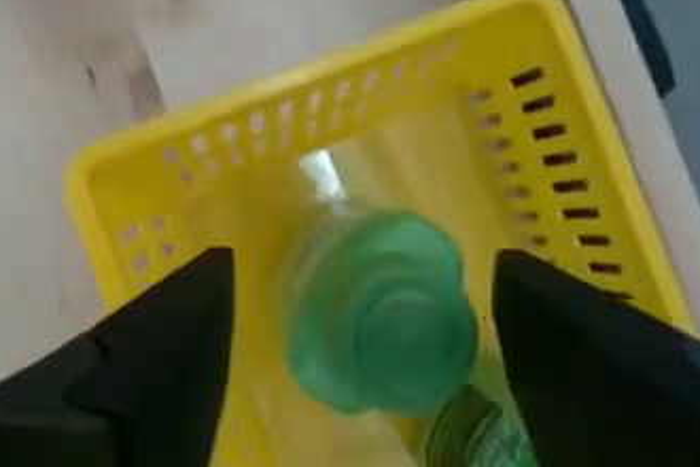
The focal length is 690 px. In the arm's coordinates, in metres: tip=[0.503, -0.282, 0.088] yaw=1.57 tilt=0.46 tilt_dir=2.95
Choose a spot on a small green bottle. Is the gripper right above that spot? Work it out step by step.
Small green bottle: at (380, 325)
Going straight down, the gripper lands at: (365, 275)
Error right in the image ≈ 0.001 m
Error up in the image ≈ -0.006 m
Image right, in the arm's axes = (cos(yaw), sin(yaw)) = (cos(1.57), sin(1.57)) = (0.001, 1.000)
Image up, in the arm's axes = (-sin(yaw), cos(yaw)) = (-1.000, 0.001)
Move = error right · image right + error up · image up = 0.001 · (0.001, 1.000) + (-0.006) · (-1.000, 0.001) = (0.006, 0.001) m
Target = tip + move = (0.503, -0.282) + (0.006, 0.001) = (0.509, -0.281) m
Distance to move = √(0.006² + 0.001²) = 0.006 m
Lined up (within 0.02 m)? 0.006 < 0.02, so yes
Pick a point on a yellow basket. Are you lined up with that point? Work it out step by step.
Yellow basket: at (448, 122)
Going straight down, the gripper lands at: (365, 275)
Error right in the image ≈ 0.041 m
Error up in the image ≈ 0.038 m
Image right, in the arm's axes = (cos(yaw), sin(yaw)) = (cos(1.57), sin(1.57)) = (0.001, 1.000)
Image up, in the arm's axes = (-sin(yaw), cos(yaw)) = (-1.000, 0.001)
Move = error right · image right + error up · image up = 0.041 · (0.001, 1.000) + 0.038 · (-1.000, 0.001) = (-0.038, 0.041) m
Target = tip + move = (0.503, -0.282) + (-0.038, 0.041) = (0.465, -0.241) m
Distance to move = √((-0.038)² + 0.041²) = 0.056 m
Lined up (within 0.02 m)? 0.056 ≥ 0.02, so no
